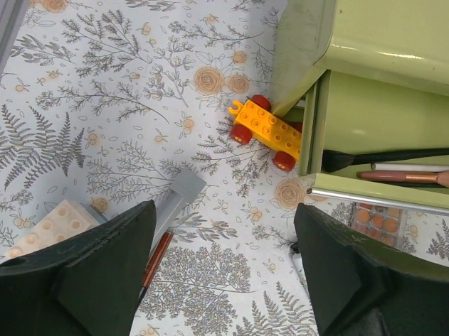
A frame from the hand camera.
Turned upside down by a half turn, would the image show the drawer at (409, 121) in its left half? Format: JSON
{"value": "yes"}

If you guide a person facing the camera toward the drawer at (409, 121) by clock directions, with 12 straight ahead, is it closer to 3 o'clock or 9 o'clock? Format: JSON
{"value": "9 o'clock"}

